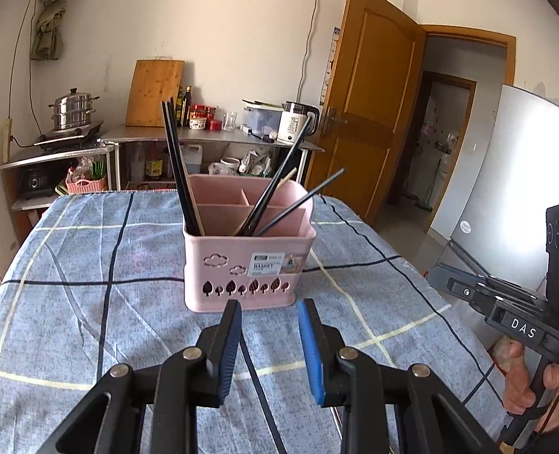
point (259, 396) depth = 0.197m
spatial distance point (355, 121) to point (147, 393) = 1.675m
depth reading for point (355, 121) = 1.454m
camera range to point (147, 393) = 0.057m
point (166, 263) / point (259, 396) distance = 0.226m
camera proximity point (264, 388) vs point (166, 263) = point (264, 388)
closest between point (345, 167) and point (446, 247) = point (446, 247)
spatial distance point (446, 247) to point (264, 388) = 1.049m
